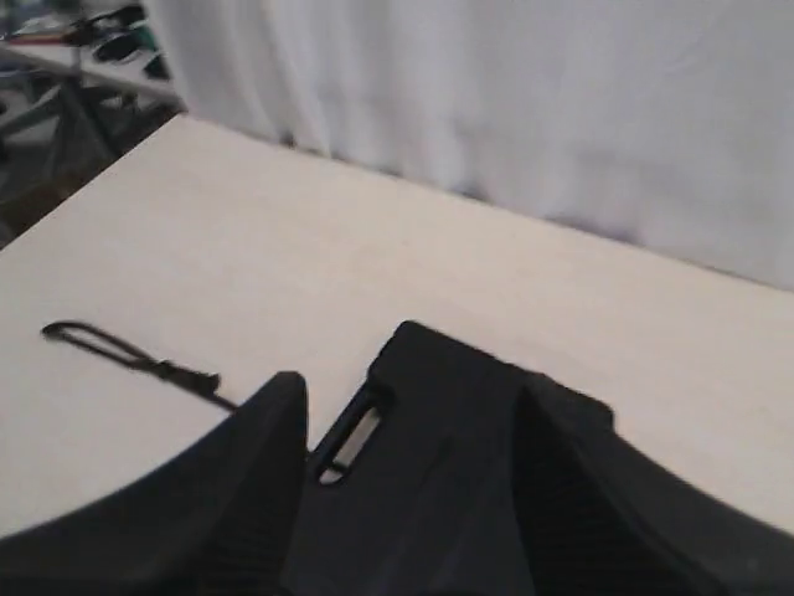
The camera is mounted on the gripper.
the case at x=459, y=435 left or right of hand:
right
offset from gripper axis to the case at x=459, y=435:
5.6 cm to the right / 23.0 cm down
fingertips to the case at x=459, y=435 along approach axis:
32.9 cm
